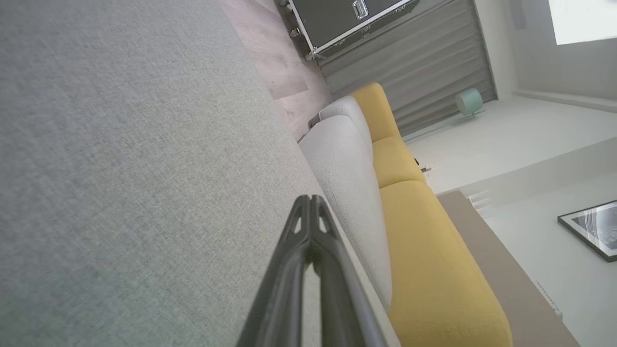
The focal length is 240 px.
**Question:** What's the z-distance of the spot at pixel [159, 183] from the camera?
**Answer:** About 0.14 m.

**Question:** Is the gap between the camera and the spot at pixel [259, 31] smaller than 3 m? Write 1 for yes and 0 for no.
**Answer:** 1

**Question:** Roughly how far is the spot at pixel [259, 31] from the spot at pixel [556, 64] in the actual scene?
**Answer:** About 3.00 m.

**Question:** Which is the more distant of the spot at pixel [257, 83] and the spot at pixel [384, 186]?
**Answer:** The spot at pixel [384, 186].

**Question:** How far off is the spot at pixel [556, 64] from whoever took this picture?
**Answer:** About 2.28 m.

**Question:** depth of the spot at pixel [465, 154]
**Answer:** About 2.24 m.

**Question:** Measure the spot at pixel [285, 33] to the spot at pixel [257, 83], straight line.
**Answer:** About 2.21 m.

**Question:** What is the distance between the camera and the spot at pixel [285, 33]?
**Answer:** About 2.17 m.

